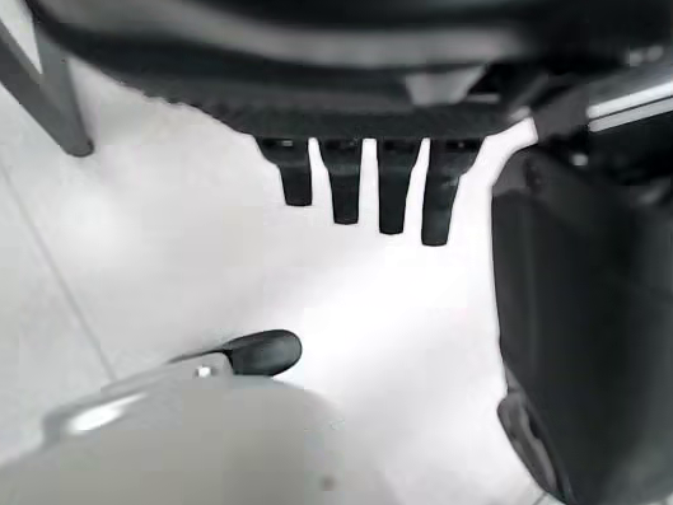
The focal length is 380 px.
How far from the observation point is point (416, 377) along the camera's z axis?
0.64 m

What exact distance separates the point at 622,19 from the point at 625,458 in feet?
0.22

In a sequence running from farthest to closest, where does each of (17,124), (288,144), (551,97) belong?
(17,124) > (288,144) > (551,97)

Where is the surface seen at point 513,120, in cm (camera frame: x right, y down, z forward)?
(3.3, -2.4, 7.0)

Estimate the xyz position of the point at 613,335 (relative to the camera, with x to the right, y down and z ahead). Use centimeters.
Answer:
(4.2, 1.2, 5.5)

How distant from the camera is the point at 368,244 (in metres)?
0.64

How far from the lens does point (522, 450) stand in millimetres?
90

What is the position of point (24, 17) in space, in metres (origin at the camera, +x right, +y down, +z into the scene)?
(-0.370, -0.280, 0.489)

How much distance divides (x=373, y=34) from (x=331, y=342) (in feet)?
1.88

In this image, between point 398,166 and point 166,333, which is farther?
point 166,333

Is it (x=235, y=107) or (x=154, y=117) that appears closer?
(x=235, y=107)

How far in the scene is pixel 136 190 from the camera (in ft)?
1.86

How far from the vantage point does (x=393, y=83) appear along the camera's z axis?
0.06 meters

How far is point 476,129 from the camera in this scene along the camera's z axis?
2.96 inches

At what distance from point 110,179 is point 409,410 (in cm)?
56.7

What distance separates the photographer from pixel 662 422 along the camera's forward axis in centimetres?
5.6

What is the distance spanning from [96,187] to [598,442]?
63.0cm

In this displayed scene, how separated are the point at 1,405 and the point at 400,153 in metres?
0.62

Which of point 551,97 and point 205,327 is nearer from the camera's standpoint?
point 551,97

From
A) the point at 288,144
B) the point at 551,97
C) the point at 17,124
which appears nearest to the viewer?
the point at 551,97

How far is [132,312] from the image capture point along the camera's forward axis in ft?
1.81

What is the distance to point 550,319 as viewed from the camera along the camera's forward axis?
0.220 ft

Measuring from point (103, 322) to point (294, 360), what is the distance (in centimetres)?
26.8
